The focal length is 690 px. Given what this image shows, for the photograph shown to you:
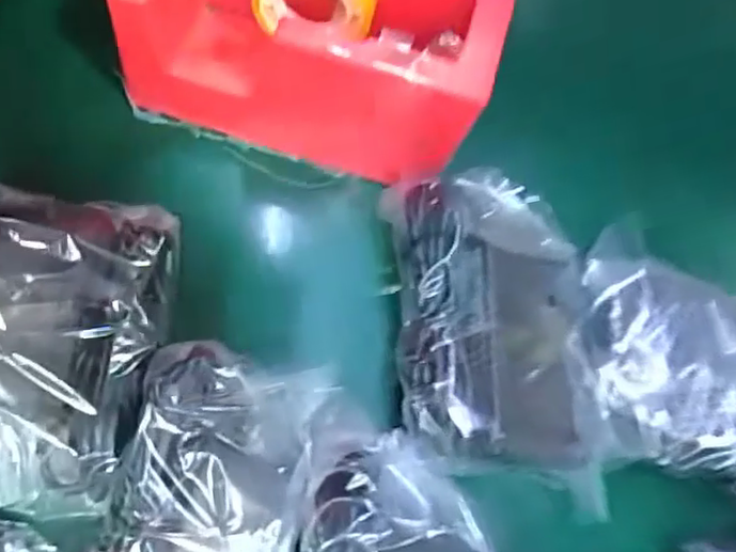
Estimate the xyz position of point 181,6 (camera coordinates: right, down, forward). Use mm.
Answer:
(-72, -105, 254)

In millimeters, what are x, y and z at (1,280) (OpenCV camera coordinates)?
(-126, 2, 218)

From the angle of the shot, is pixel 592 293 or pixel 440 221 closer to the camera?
pixel 440 221

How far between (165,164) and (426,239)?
0.116 metres

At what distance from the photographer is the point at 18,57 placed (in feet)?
0.868

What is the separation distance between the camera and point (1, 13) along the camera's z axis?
261mm

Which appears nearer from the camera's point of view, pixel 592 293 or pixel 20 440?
pixel 20 440

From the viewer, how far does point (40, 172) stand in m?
0.265

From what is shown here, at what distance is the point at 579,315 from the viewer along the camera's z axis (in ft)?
0.863

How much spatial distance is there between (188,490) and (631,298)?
163 mm

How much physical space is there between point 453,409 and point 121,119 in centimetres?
17.5

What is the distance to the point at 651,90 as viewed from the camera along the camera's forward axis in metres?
0.351

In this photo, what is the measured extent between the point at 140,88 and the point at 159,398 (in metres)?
0.128

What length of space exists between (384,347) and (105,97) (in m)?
0.155

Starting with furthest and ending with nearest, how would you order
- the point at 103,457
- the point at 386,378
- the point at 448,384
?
the point at 386,378 > the point at 448,384 > the point at 103,457

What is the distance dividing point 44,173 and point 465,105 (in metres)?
0.168

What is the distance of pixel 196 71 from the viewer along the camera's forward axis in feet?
0.830

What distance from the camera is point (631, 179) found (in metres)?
0.353

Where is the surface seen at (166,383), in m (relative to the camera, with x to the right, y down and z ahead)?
(-0.065, 0.034, 0.215)

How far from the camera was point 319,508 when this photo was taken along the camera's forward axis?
0.733 feet

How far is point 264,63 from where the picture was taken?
0.823ft

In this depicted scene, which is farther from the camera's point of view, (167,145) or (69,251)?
(167,145)

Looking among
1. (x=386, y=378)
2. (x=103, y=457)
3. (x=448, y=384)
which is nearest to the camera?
(x=103, y=457)
